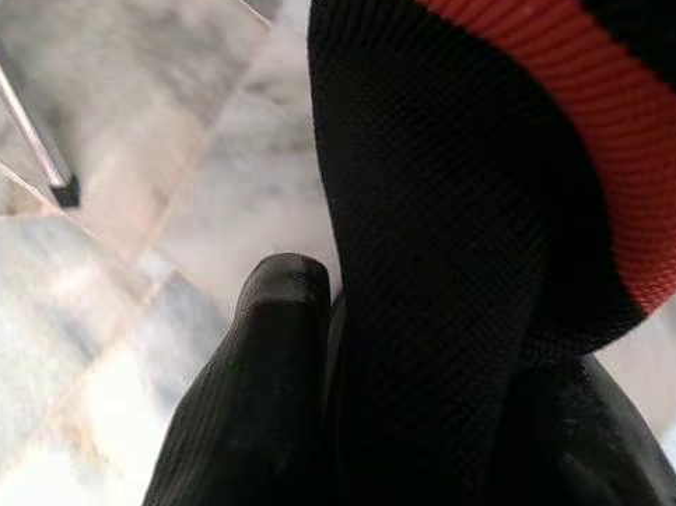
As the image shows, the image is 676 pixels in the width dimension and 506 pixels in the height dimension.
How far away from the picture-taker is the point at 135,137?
0.649m

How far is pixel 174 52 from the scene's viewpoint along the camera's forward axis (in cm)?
65.4

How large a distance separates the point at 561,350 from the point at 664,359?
669mm

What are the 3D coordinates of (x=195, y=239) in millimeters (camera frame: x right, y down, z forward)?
(-161, -15, 642)

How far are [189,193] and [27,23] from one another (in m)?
0.280

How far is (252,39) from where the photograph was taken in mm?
652

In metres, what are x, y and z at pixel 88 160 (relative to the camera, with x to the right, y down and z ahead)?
(-0.284, -0.106, 0.649)

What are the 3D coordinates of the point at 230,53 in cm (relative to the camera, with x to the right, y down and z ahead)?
(-12.5, -23.1, 65.2)

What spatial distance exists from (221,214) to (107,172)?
0.461 ft

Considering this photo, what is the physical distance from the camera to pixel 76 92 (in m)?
0.653

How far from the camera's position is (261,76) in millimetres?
650

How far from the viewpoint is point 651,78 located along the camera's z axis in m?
0.072

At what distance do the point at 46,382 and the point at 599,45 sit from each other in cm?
69.4

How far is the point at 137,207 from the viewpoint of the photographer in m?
0.645

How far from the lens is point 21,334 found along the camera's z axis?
2.112 feet

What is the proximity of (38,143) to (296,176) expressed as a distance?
0.868 ft

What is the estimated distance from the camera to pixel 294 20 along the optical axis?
653 mm

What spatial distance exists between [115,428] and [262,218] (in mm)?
284
